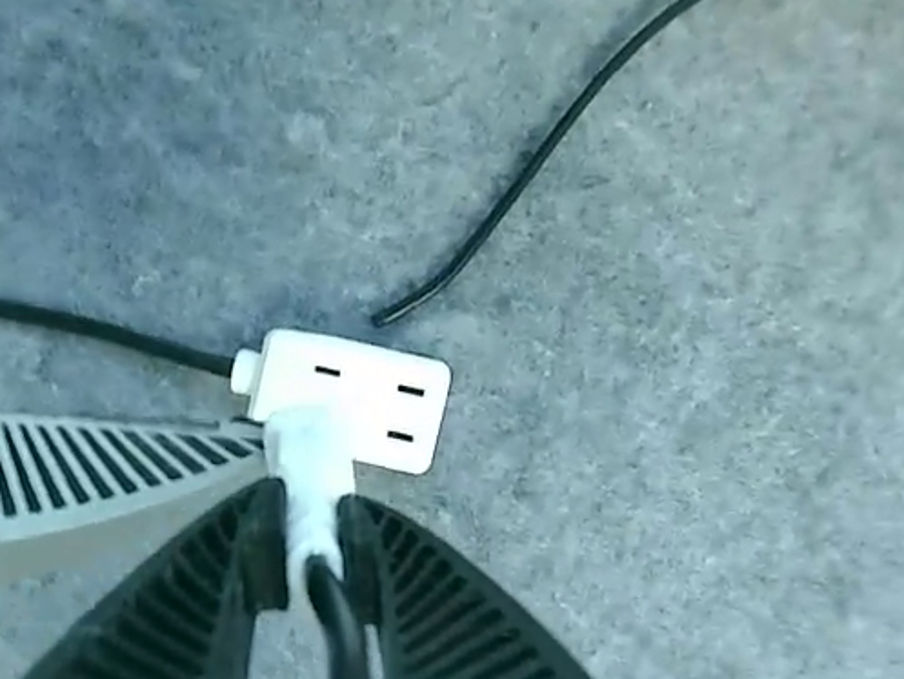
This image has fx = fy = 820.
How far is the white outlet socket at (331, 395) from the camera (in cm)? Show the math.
Physical span ~ 5.9 cm
Edge pixels: (231, 371), (440, 421)
Span in the image = sqrt((440 - 231)**2 + (421 - 371)**2) = 215 px
Distance from the camera = focal length * physical span / span in the image = 820 * 5.9 / 215 = 22.5 cm
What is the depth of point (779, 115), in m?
0.234
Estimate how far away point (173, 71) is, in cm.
23.8
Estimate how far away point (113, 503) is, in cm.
13.8
